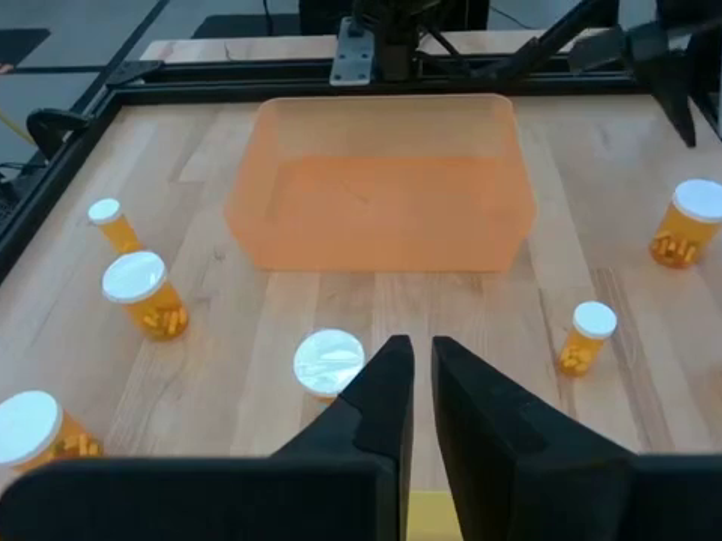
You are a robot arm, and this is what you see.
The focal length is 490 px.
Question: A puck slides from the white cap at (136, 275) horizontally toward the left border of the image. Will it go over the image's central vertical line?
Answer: No

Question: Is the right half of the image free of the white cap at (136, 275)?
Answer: Yes

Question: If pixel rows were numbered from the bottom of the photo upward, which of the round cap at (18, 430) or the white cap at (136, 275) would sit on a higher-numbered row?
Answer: The white cap

